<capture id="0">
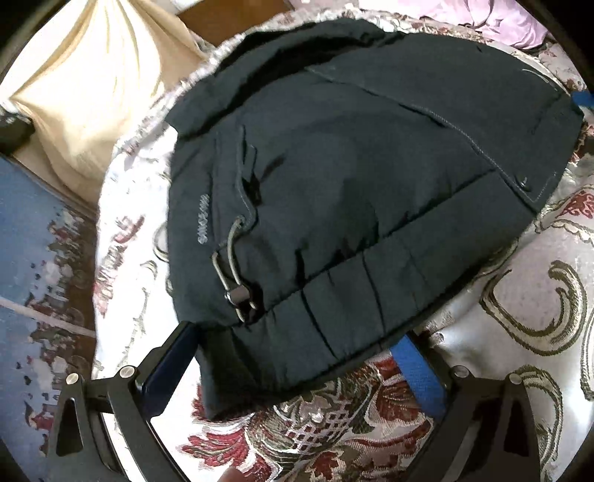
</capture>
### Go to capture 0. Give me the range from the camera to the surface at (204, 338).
About 11.1 cm from the camera.

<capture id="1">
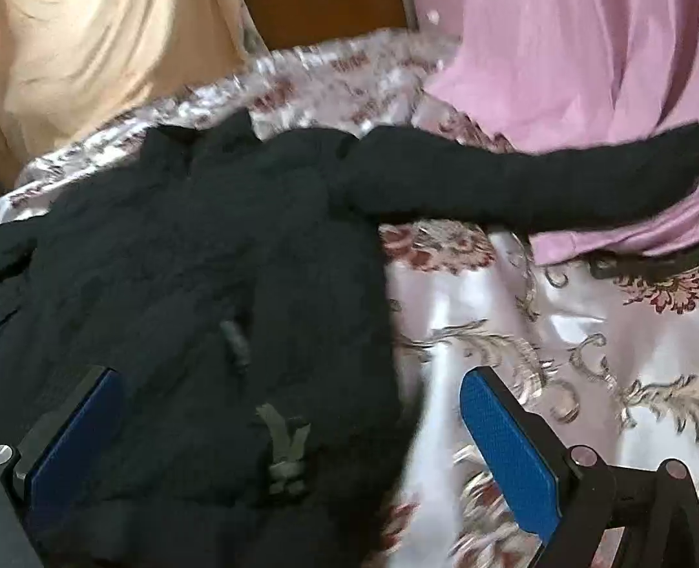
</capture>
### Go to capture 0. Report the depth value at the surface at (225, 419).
It's 10.1 cm away.

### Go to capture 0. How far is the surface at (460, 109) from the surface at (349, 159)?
roughly 11.2 cm

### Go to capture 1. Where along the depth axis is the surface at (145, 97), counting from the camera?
The depth is 115.4 cm.

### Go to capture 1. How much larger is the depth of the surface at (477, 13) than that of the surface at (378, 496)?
54.4 cm more distance.

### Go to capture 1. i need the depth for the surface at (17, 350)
Its depth is about 26.9 cm.

